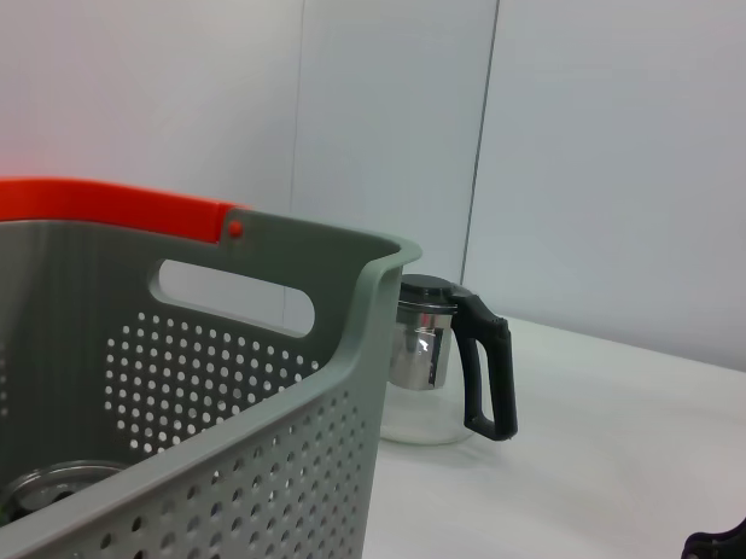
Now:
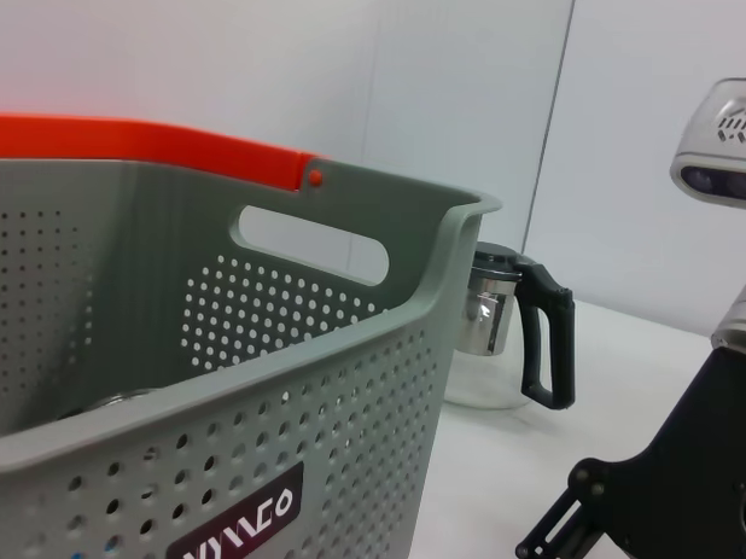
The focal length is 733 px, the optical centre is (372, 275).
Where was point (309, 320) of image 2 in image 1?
[238, 375]
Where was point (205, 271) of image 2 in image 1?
[126, 329]
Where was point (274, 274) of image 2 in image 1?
[198, 329]
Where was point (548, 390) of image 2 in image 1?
[491, 421]
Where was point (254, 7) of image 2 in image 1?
[165, 53]
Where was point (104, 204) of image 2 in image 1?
[12, 267]
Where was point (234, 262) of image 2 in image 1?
[156, 319]
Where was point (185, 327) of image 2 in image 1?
[108, 389]
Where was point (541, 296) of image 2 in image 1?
[477, 327]
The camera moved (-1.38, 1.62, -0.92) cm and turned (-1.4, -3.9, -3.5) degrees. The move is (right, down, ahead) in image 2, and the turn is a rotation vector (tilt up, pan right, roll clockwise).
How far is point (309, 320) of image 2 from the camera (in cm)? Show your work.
Same point in image 1: (238, 375)
Lens distortion: small
Corrected for the turn = (238, 375) rotated by (1.4, 3.9, 3.5) degrees = (284, 349)
Shift in y = 349 - 320 = 29 px
Pixels from centre = 349 - 275 = 74 px
Depth = (focal length * move down - pixels from centre * move ahead) / shift = (733 * 1.62 - 74 * (-0.92)) / 29 = (1187.46 - (-68.08)) / 29 = 1255.54 / 29 = 43.3 cm
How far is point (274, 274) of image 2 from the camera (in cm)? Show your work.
Same point in image 1: (198, 329)
Lens distortion: small
Corrected for the turn = (198, 329) rotated by (1.4, 3.9, 3.5) degrees = (248, 301)
Shift in y = 301 - 274 = 27 px
Pixels from centre = 301 - 275 = 26 px
Depth = (focal length * move down - pixels from centre * move ahead) / shift = (733 * 1.62 - 26 * (-0.92)) / 27 = (1187.46 - (-23.92)) / 27 = 1211.38 / 27 = 44.9 cm
